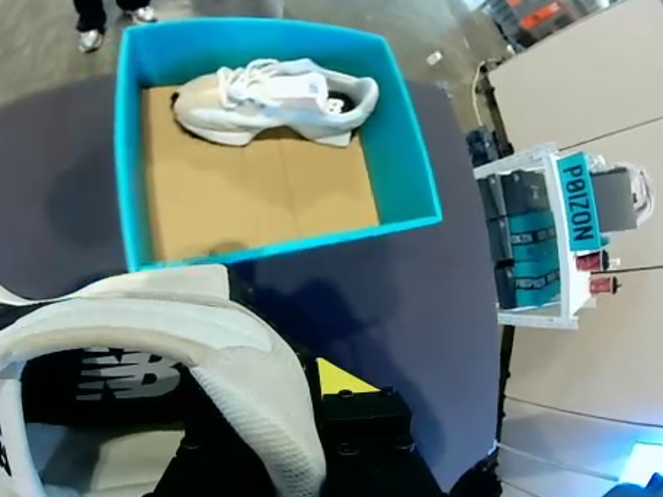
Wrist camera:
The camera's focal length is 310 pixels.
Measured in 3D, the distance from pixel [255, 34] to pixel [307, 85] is ten centimetres.
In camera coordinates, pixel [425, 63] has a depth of one hundred eighty-one centimetres.
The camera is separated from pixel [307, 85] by thirty-six centimetres.
